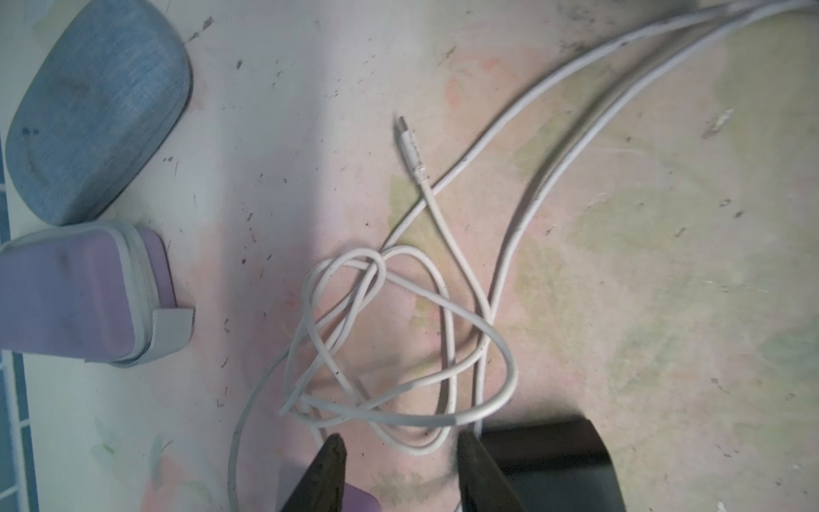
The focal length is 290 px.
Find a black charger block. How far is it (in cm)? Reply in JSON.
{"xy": [550, 461], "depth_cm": 12.1}
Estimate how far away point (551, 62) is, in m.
0.120
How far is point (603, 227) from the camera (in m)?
0.121
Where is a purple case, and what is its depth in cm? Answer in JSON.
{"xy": [80, 289], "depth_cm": 15.3}
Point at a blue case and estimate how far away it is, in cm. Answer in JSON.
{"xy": [97, 111], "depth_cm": 15.5}
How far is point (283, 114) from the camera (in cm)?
15.8
